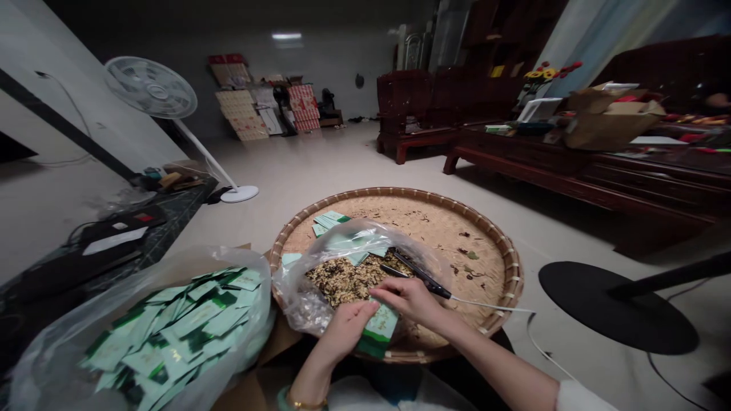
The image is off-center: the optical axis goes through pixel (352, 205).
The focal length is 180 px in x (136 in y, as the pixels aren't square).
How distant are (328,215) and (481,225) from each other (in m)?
0.543

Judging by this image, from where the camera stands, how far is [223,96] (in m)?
3.552

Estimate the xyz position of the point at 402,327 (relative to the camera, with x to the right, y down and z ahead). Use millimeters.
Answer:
(100, 323, 354)

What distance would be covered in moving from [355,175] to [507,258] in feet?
5.423

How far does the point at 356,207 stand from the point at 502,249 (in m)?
0.512

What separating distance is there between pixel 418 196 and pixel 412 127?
64.40 inches

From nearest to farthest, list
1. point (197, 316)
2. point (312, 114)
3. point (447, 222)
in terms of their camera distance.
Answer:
point (197, 316), point (447, 222), point (312, 114)

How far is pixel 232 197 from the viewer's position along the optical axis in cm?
180.2

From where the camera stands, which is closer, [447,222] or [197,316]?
[197,316]

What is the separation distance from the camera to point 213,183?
6.923 feet

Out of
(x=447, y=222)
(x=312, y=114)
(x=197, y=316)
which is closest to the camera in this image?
(x=197, y=316)

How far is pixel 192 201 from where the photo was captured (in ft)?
5.646

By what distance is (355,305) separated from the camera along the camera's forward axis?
29.6 centimetres

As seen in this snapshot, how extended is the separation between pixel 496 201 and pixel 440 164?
0.837m

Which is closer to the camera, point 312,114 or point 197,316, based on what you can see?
point 197,316

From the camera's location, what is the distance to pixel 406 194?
0.765 m

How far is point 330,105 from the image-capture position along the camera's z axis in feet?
15.662

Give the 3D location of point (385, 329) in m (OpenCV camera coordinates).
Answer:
(0.052, 0.260, 0.281)

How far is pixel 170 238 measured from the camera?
1.356 m

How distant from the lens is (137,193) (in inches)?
67.38

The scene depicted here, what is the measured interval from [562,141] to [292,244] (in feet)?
5.261

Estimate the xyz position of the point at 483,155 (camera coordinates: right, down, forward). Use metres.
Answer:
(0.993, -0.497, 1.352)
